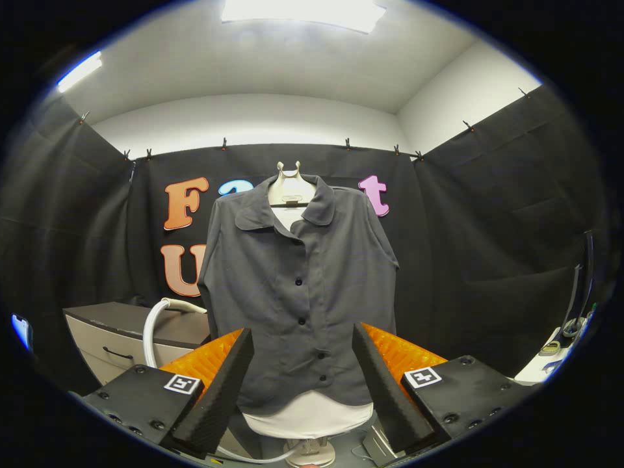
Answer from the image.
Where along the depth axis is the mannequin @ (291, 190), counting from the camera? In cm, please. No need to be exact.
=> 54 centimeters, roughly.
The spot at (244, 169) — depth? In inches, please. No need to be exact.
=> 47 inches from the camera.
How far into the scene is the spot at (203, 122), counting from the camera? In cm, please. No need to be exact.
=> Close to 167 centimeters.
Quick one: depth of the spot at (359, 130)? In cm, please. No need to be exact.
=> Close to 212 centimeters.
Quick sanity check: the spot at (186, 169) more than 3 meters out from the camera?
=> no
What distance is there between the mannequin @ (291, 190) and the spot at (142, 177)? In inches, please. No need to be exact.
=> The distance is about 46 inches.
